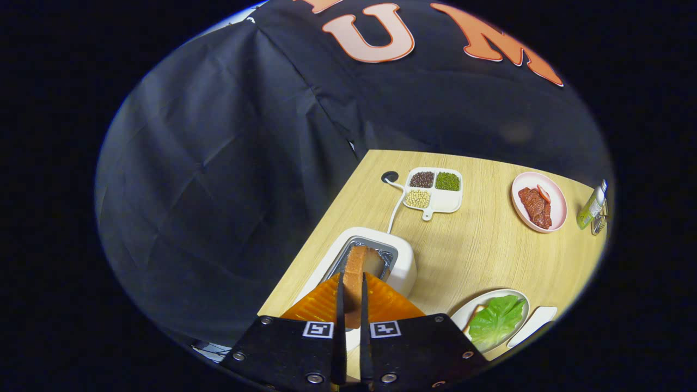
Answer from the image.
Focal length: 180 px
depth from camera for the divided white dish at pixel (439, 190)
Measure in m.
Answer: 0.442m
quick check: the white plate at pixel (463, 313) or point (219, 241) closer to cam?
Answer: the white plate at pixel (463, 313)
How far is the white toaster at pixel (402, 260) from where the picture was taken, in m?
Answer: 0.214m
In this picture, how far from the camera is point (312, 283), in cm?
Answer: 24.1cm
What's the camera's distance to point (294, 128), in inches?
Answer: 30.5in
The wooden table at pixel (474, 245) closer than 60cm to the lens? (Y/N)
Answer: Y
